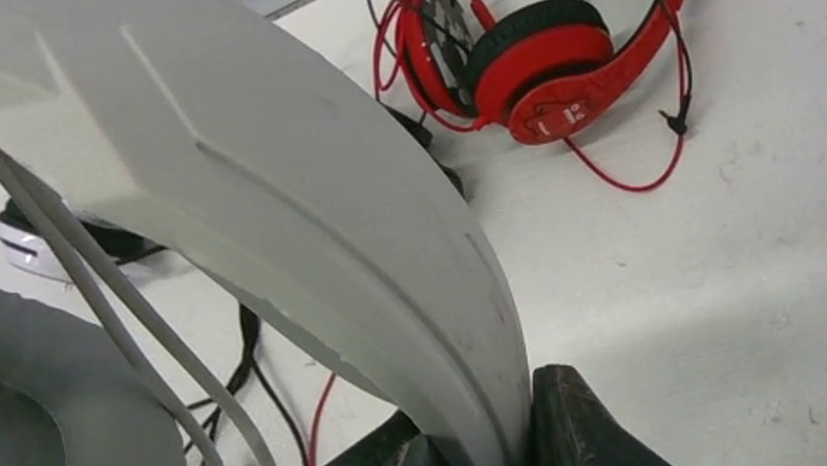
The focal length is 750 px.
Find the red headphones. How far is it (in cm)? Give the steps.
Location: (532, 78)
Opposite edges: (391, 7), (680, 3)
Span in the image = sqrt((680 - 391)^2 + (7 - 3)^2) = 289 px
Actual span: about 17.0 cm
Distance from the camera = focal length * actual span / span in the image = 750 * 17.0 / 289 = 44.1 cm
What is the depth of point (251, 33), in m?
0.089
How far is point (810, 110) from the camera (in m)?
0.426
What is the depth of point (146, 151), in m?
0.071
